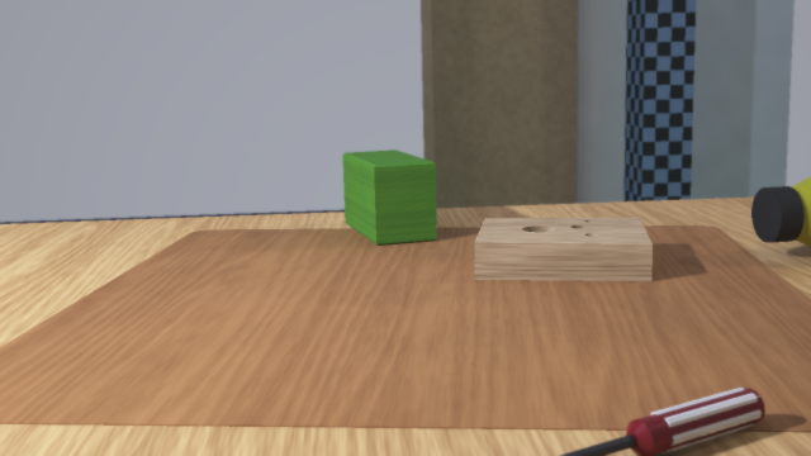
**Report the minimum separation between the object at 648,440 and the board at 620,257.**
0.180 m

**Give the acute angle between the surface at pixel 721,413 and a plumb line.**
23°

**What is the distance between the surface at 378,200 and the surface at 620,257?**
0.161 m

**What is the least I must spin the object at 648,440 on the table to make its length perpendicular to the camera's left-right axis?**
60°

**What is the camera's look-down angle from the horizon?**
10°

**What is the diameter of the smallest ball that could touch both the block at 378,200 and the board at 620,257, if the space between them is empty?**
0.042 m

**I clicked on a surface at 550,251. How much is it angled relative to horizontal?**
90°

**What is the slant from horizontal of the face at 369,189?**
90°

